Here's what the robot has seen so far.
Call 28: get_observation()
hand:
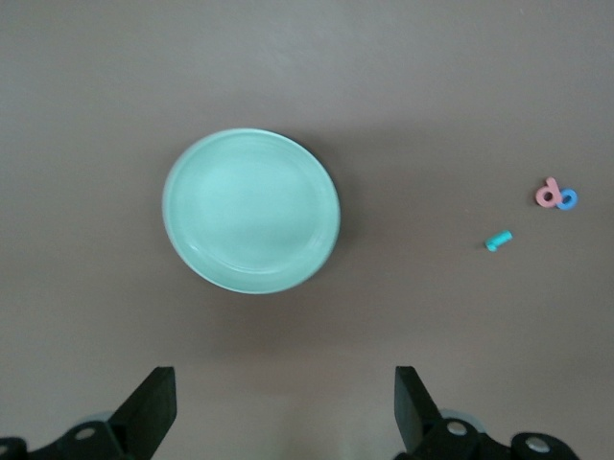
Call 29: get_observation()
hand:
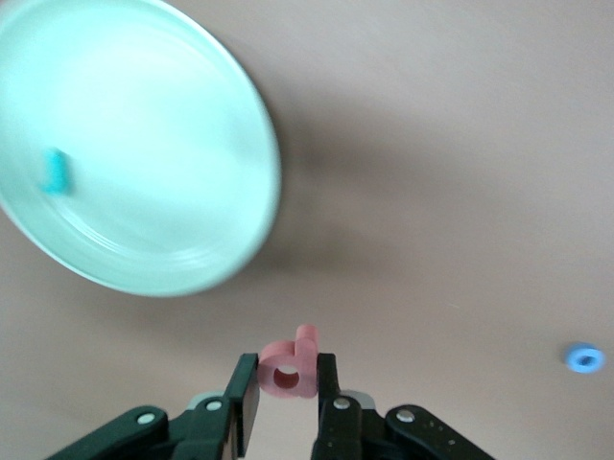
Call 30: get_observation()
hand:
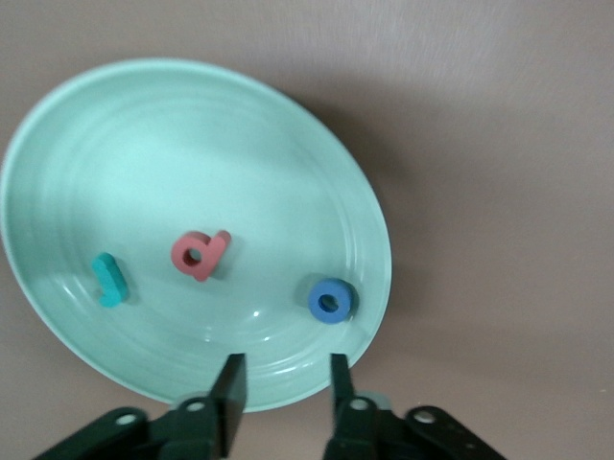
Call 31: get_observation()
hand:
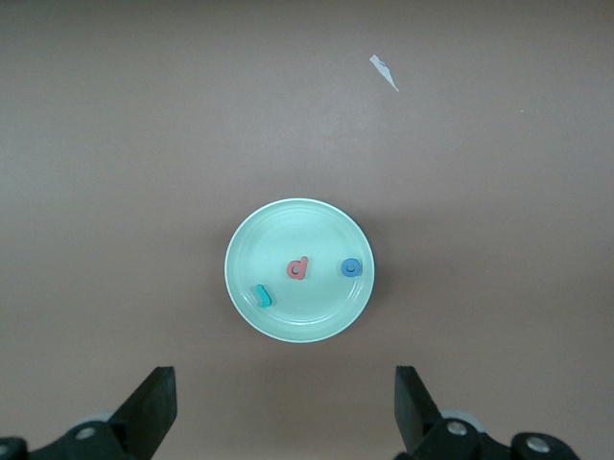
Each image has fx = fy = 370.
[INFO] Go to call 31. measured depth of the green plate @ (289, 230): 19.7 inches
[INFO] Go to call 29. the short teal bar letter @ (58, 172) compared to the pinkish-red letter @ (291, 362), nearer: the pinkish-red letter
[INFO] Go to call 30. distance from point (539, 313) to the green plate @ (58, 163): 10.6 inches
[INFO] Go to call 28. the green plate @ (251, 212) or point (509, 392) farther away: point (509, 392)
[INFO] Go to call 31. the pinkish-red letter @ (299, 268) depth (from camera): 19.9 inches
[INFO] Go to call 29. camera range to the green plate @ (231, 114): 9.3 inches
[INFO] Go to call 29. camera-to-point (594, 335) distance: 11.4 inches
